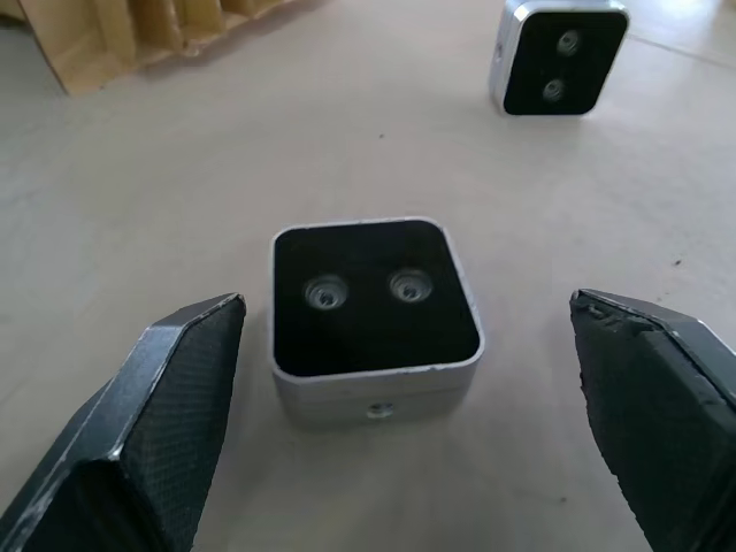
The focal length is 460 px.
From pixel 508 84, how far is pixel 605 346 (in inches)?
4.97

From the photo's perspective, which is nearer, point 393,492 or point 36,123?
point 393,492

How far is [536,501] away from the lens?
84 millimetres

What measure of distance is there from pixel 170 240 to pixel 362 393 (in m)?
0.078

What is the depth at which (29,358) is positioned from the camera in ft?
0.336

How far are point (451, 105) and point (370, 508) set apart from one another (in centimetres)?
16.1

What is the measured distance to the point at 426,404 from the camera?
0.302 ft

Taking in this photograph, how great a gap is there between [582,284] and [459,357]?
5.8 cm

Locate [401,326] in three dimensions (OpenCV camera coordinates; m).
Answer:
(0.008, 0.010, 0.089)

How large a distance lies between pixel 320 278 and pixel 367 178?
0.067 m

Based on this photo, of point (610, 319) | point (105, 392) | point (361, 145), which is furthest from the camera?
point (361, 145)

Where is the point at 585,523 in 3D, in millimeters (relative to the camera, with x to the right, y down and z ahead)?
(40, 45, 80)

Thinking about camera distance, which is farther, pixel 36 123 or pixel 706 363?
pixel 36 123

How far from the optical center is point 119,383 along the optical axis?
6.4 cm

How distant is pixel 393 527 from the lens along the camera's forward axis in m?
0.081

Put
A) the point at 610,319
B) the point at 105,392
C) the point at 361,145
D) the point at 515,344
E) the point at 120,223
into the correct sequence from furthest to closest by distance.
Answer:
the point at 361,145 → the point at 120,223 → the point at 515,344 → the point at 610,319 → the point at 105,392

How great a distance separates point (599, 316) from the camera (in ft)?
0.285

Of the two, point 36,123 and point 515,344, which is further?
point 36,123

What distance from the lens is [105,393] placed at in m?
0.063

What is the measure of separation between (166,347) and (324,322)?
30 millimetres

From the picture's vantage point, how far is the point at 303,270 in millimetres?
97

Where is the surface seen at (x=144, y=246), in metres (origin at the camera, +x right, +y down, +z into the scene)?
(-0.062, -0.008, 0.128)

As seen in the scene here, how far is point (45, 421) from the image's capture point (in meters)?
0.092
